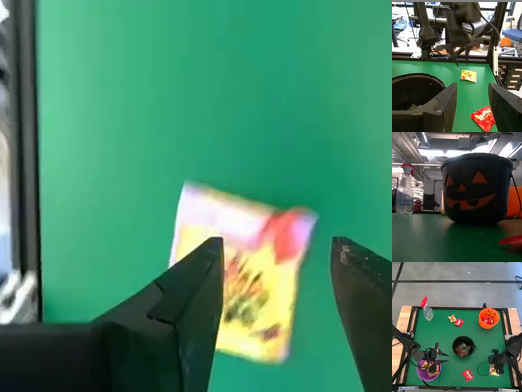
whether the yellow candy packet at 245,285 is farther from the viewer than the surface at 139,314 Yes.
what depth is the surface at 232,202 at Estimated at 19.2 centimeters.
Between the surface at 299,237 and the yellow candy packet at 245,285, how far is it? My estimate is 3.9 centimeters.
